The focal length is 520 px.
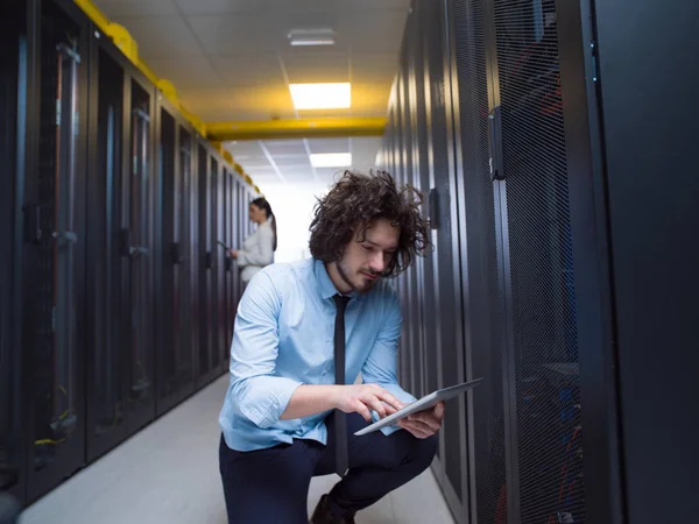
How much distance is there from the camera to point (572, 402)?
80cm

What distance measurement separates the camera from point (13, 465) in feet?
5.81

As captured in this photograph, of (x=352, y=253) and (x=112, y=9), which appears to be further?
(x=112, y=9)

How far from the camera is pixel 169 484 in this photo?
2049 mm

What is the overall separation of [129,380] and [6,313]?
3.44 feet

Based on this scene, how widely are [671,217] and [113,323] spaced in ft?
8.31

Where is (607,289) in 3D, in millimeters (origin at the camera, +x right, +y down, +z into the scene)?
(325, 35, 662)

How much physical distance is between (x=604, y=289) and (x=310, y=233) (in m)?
0.89

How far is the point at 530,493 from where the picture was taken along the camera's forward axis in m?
0.96

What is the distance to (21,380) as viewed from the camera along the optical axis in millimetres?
1801

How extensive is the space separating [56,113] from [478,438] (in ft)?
6.60

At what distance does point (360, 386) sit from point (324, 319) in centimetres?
33

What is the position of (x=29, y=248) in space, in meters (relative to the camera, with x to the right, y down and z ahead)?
(-1.13, -0.05, 1.85)

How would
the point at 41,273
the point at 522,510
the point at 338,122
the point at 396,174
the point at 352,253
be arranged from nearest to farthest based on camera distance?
the point at 522,510 → the point at 352,253 → the point at 41,273 → the point at 396,174 → the point at 338,122

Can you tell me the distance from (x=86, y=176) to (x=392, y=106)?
73.5 inches

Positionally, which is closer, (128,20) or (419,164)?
(419,164)

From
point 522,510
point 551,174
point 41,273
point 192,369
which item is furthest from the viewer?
point 192,369

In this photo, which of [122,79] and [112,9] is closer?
[122,79]

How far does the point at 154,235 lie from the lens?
312cm

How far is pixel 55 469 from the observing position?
201cm

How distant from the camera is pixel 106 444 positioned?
2443 mm

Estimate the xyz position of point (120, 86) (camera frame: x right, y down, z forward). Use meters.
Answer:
(-1.17, -0.90, 2.69)

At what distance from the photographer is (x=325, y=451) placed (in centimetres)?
140
